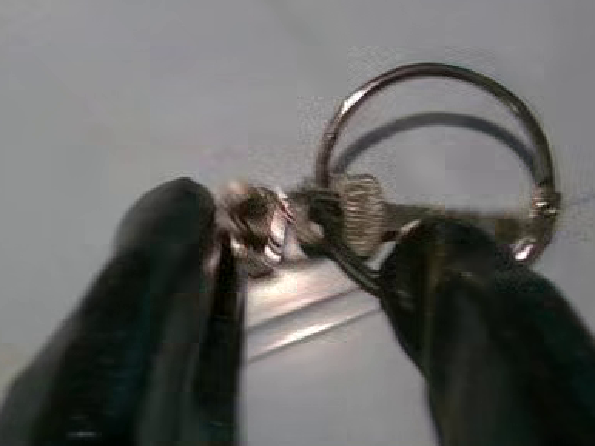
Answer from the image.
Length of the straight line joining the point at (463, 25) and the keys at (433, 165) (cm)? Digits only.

3.3

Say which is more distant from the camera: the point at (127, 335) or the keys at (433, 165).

keys at (433, 165)

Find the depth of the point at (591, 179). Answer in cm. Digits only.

11.5

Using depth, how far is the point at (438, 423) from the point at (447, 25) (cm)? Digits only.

7.9

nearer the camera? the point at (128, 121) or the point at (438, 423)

point at (438, 423)

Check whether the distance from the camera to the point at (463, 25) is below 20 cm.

yes

